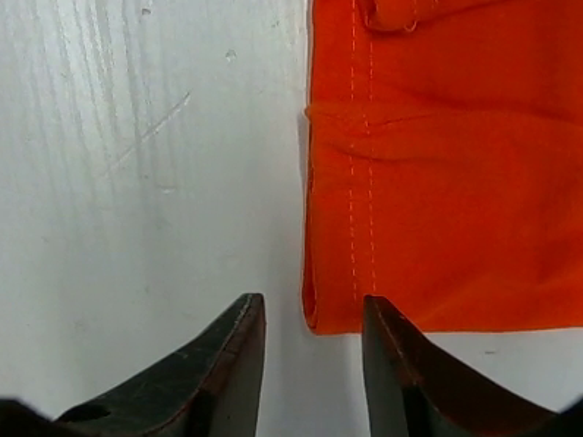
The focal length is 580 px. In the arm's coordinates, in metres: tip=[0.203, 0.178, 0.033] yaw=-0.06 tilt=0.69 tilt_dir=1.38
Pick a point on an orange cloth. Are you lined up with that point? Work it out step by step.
Orange cloth: pixel (548, 81)
Going straight down, the gripper lands at: (301, 274)
Error right in the image ~ 0.075 m
Error up in the image ~ 0.060 m
Image right, in the arm's axes = (cos(yaw), sin(yaw)) = (cos(-0.06), sin(-0.06)) = (0.998, -0.060)
Image up, in the arm's axes = (-sin(yaw), cos(yaw)) = (0.060, 0.998)
Move = error right * image right + error up * image up = 0.075 * (0.998, -0.060) + 0.060 * (0.060, 0.998) = (0.078, 0.055) m
Target = tip + move = (0.203, 0.178) + (0.078, 0.055) = (0.281, 0.233) m
Length of the move = sqrt(0.078**2 + 0.055**2) = 0.095 m
Lined up (within 0.02 m)? 0.095 >= 0.02, so no
